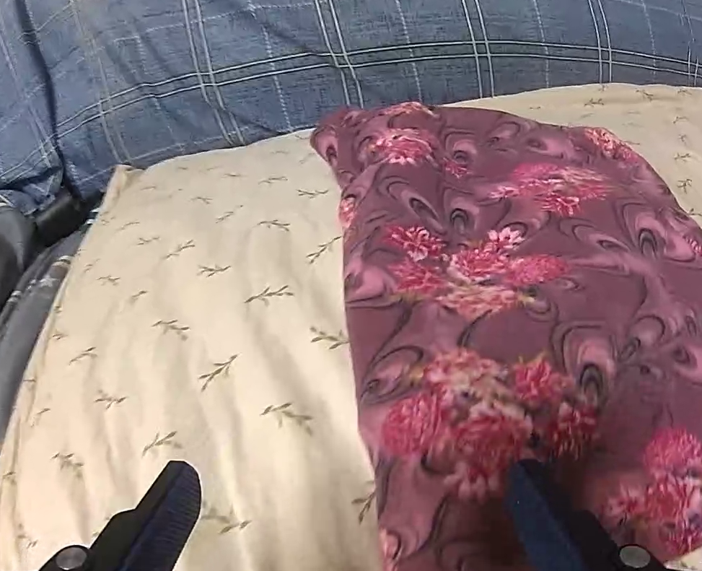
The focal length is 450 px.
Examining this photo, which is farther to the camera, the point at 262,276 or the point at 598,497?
the point at 262,276

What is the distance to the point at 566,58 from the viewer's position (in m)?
0.433

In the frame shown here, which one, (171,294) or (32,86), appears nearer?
(171,294)

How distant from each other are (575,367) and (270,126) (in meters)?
0.403

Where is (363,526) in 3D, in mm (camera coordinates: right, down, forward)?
(4, 87, 144)

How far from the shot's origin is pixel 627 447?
11.7cm

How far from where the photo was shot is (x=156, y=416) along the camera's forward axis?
7.47 inches

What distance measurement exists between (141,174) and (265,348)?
31.5 cm

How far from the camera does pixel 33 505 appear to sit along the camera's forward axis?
0.164 metres

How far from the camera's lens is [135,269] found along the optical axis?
0.283 meters

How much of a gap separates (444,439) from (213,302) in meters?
0.164

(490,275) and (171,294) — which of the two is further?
(171,294)

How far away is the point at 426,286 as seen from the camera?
17.0 cm

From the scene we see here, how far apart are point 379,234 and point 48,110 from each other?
44.8cm

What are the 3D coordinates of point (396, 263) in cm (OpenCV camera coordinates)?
(1.8, -0.9, 18.0)

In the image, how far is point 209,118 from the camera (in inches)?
16.97

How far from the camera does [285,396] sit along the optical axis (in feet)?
0.624
